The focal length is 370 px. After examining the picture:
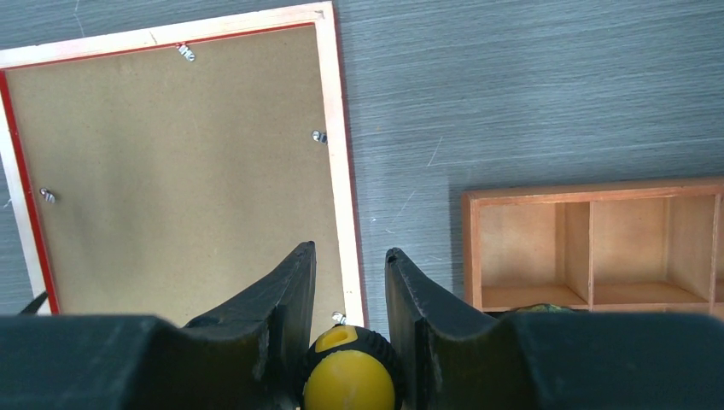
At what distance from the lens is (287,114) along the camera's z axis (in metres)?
0.324

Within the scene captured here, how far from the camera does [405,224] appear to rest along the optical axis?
1.099 feet

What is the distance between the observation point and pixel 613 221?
308 millimetres

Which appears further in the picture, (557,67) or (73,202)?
(73,202)

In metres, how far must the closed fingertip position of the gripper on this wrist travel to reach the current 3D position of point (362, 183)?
0.189

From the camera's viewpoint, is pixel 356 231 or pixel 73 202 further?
pixel 73 202

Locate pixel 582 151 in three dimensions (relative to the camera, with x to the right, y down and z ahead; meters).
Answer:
(0.189, -0.049, 0.308)

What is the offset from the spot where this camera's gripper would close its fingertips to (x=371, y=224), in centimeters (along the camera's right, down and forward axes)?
(1.6, -0.5, 18.9)

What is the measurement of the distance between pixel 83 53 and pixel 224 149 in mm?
156

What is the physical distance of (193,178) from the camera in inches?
13.46

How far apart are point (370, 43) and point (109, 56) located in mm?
238

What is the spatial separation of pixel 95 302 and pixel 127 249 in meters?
0.072

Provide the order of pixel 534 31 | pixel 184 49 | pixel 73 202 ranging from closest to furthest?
pixel 534 31 → pixel 184 49 → pixel 73 202

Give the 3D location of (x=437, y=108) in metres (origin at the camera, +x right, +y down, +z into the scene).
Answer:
(0.069, -0.086, 0.316)

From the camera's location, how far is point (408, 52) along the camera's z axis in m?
0.311

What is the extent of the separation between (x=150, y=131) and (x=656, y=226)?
451 millimetres

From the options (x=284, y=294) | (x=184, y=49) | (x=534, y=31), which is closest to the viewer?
(x=284, y=294)

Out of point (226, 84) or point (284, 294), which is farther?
point (226, 84)

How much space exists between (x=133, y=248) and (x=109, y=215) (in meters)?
0.040

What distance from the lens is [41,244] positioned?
1.213 ft

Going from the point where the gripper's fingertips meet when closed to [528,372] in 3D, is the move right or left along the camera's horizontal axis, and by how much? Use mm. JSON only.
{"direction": "right", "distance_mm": 19}

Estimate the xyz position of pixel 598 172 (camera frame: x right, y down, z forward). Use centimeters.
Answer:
(20.3, -3.1, 30.9)

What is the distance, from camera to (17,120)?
35.4 cm

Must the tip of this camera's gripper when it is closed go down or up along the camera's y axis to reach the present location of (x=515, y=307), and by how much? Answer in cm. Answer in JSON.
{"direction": "down", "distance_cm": 5.9}

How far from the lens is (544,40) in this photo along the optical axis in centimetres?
29.8

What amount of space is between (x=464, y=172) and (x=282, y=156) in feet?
0.531

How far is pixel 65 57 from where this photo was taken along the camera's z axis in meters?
0.335
